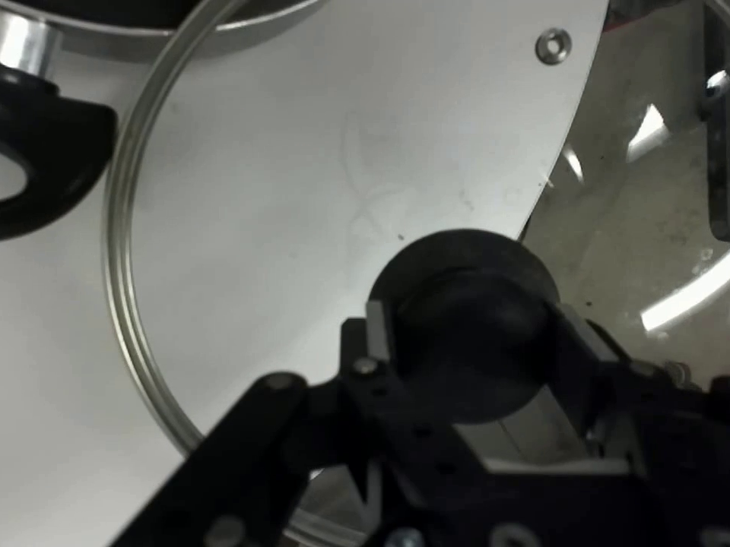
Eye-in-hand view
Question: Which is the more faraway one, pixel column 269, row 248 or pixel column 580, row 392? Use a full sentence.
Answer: For pixel column 269, row 248 versus pixel column 580, row 392, the deeper object is pixel column 269, row 248.

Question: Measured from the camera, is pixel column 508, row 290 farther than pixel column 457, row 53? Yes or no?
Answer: no

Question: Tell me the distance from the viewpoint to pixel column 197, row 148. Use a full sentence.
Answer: Seen from the camera, pixel column 197, row 148 lies at a depth of 28.8 centimetres.

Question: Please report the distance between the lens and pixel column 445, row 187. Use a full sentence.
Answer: Looking through the camera, pixel column 445, row 187 is about 33.6 centimetres away.

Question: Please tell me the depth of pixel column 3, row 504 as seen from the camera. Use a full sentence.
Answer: Pixel column 3, row 504 has a depth from the camera of 28.6 centimetres.

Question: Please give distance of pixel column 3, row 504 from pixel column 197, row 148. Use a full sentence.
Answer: The distance separating pixel column 3, row 504 and pixel column 197, row 148 is roughly 20.8 centimetres.

